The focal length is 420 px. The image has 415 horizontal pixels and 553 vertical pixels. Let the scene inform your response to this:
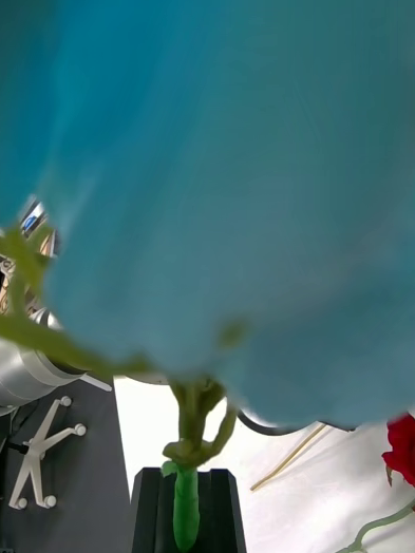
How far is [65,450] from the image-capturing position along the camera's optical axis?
93.40 inches

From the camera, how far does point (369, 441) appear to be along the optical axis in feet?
1.290

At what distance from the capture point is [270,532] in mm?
420

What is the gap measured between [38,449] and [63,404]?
32.4 centimetres

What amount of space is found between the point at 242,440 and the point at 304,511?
0.389ft

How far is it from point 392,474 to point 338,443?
0.196ft

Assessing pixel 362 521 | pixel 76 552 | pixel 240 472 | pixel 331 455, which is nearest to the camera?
pixel 362 521

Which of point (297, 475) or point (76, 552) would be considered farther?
point (76, 552)

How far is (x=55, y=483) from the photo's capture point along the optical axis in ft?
7.445

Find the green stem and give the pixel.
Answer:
(186, 510)

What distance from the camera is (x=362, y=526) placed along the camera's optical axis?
14.22 inches

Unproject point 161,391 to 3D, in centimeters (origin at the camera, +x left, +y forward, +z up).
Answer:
(7.7, 68.6, -19.1)

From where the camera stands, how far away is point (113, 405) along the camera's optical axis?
223.5 centimetres

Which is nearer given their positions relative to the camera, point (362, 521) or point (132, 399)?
point (362, 521)

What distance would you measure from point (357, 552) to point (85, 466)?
2.090m

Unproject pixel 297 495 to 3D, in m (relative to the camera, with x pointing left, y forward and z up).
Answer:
(-0.090, 0.419, -0.221)

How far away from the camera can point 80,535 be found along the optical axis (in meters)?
1.869

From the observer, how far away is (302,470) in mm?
429
